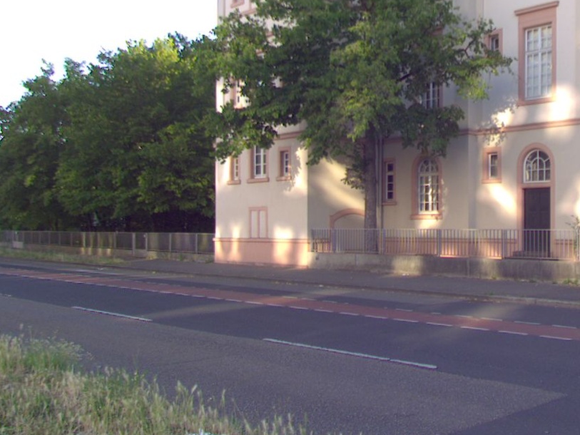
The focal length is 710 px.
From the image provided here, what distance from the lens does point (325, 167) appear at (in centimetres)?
2599

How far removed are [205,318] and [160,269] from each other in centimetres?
1660

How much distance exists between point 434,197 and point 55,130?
28.4 metres

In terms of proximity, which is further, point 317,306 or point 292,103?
point 292,103

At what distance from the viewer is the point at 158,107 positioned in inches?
1374

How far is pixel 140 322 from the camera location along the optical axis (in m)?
12.0

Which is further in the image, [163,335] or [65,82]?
[65,82]

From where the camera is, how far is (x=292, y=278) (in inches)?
890

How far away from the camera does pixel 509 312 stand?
43.5 ft

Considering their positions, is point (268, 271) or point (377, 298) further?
point (268, 271)

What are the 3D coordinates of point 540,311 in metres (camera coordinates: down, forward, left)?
(1.79, 13.28, -4.85)

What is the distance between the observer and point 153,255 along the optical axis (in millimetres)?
34715

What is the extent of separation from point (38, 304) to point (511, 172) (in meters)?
15.3

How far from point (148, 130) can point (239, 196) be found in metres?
9.72

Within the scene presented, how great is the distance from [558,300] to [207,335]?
8.12 m

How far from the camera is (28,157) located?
42365 mm

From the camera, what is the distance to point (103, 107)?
35898mm

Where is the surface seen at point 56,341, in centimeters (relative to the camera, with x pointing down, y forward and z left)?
(159, 1002, 304)

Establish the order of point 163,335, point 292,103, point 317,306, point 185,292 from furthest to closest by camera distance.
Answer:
point 292,103 → point 185,292 → point 317,306 → point 163,335

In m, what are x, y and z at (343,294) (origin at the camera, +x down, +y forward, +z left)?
(1.88, 17.75, -1.36)

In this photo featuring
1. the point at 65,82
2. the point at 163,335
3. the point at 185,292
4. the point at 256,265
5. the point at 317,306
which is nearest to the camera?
the point at 163,335

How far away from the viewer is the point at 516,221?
23328 millimetres

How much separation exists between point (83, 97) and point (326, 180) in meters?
18.0
